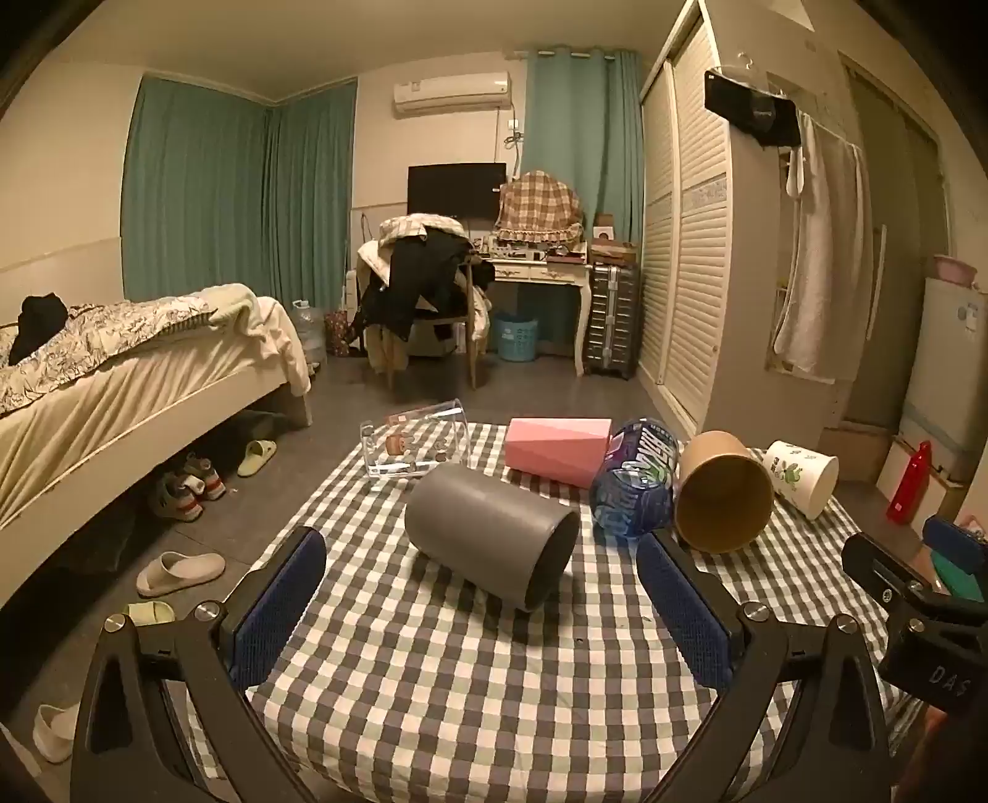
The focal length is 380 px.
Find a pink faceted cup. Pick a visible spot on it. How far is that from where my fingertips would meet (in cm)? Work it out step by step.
Where the fingertips would meet: at (479, 522), depth: about 13.1 cm
Pink faceted cup: at (556, 447), depth: about 33.6 cm
Ahead = object depth - fingertip depth = 33.6 - 13.1 = 20.5 cm
Right of the fingertips: about 6.8 cm
Down from the fingertips: about -1.3 cm
Distance = sqrt(ahead^2 + right^2 + down^2) = sqrt(20.5^2 + 6.8^2 + (-1.3)^2) = 21.6 cm
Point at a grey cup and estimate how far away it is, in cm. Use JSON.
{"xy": [490, 534], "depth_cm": 20.9}
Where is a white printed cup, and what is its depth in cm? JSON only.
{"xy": [799, 475], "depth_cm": 27.8}
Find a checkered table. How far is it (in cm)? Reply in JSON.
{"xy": [494, 679], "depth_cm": 17.2}
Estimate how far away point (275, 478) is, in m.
1.218
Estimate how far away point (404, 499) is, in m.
0.324
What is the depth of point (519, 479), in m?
0.362
